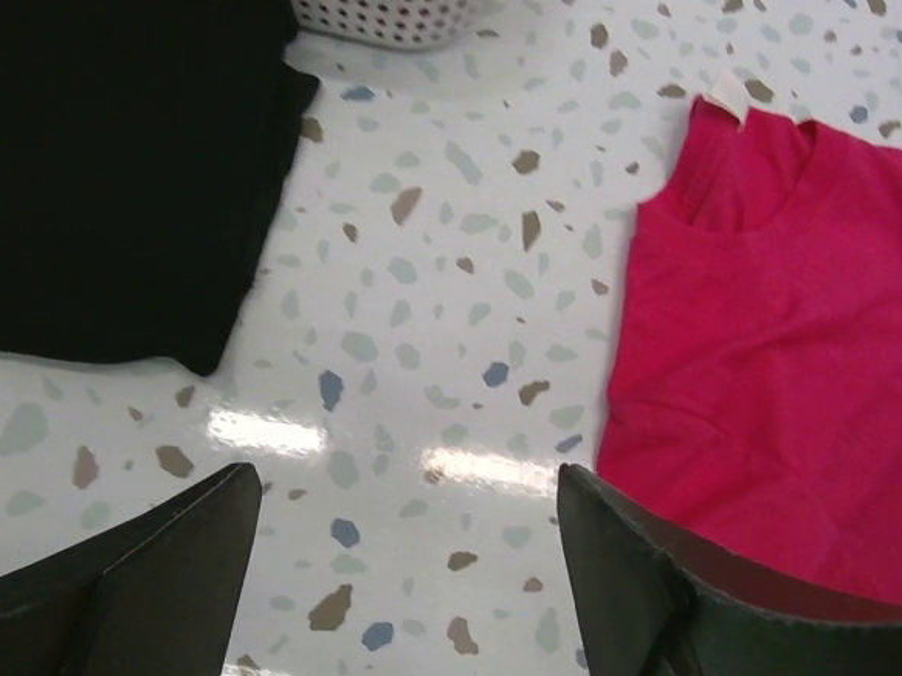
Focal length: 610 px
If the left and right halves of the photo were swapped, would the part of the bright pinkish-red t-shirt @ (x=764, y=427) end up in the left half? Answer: Yes
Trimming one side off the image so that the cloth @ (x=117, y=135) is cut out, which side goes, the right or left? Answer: Left
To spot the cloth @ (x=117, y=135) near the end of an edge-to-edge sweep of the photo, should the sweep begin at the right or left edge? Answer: Right
